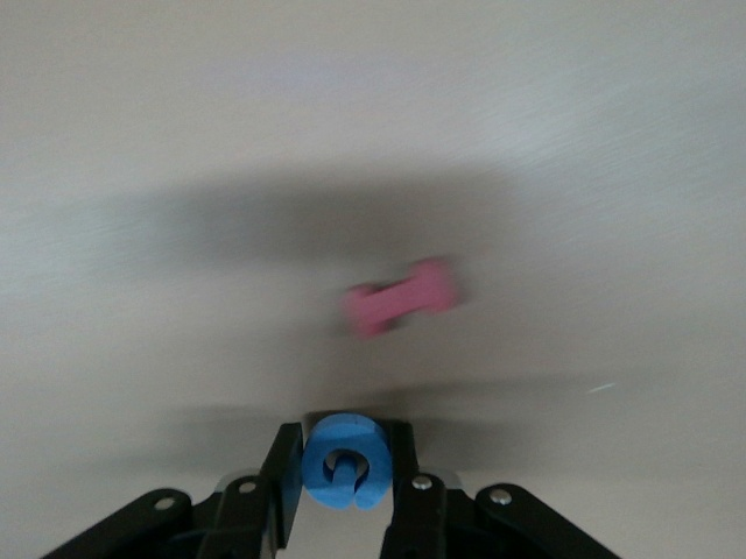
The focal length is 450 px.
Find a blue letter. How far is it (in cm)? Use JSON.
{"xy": [343, 469], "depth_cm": 15.0}
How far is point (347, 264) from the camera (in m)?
0.147
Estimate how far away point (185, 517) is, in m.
0.107
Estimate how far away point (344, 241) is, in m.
0.147
